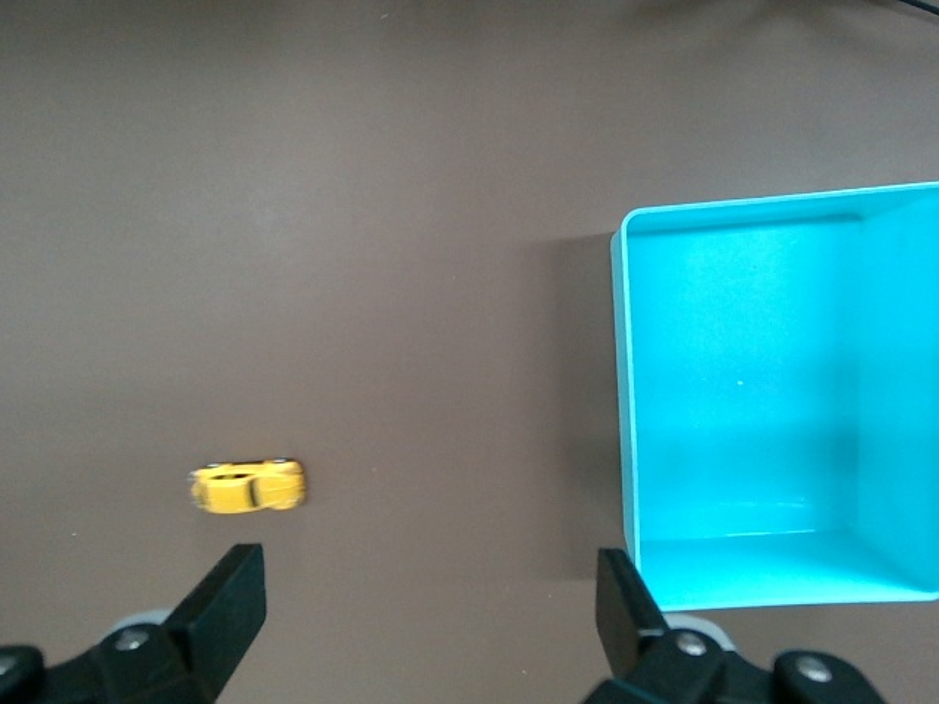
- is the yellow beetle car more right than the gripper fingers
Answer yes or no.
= No
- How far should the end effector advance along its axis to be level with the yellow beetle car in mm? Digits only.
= 366
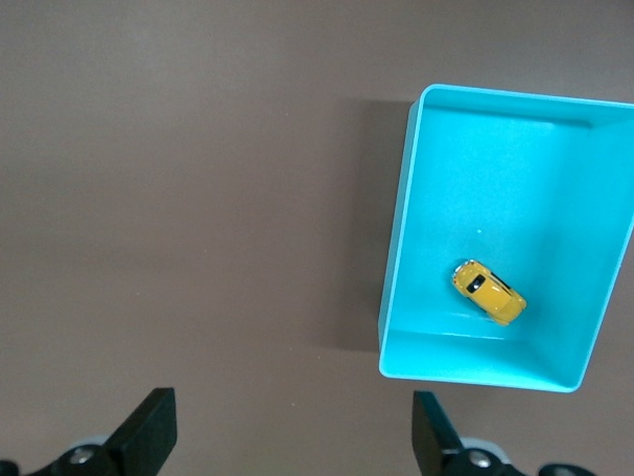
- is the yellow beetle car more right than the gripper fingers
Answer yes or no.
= Yes
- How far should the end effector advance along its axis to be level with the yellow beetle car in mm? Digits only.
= 342
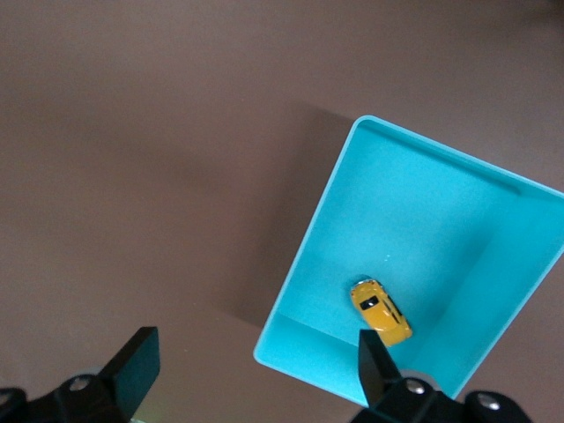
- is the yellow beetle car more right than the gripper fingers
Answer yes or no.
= Yes
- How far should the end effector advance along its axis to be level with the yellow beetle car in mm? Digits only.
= 279
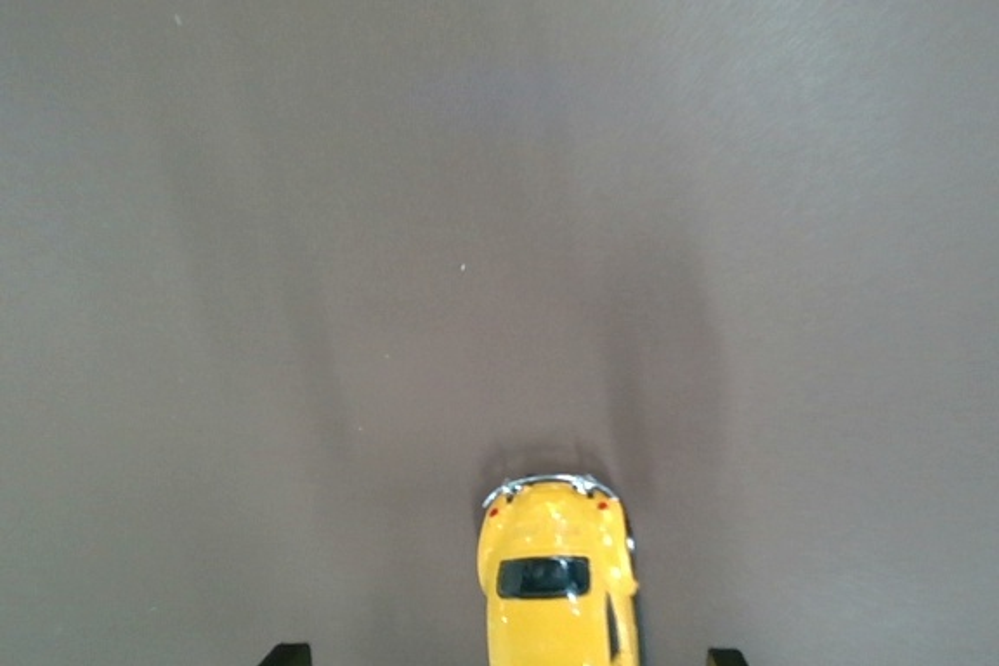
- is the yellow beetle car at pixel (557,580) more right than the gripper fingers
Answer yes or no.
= Yes
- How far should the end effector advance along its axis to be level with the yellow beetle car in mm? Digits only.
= 17
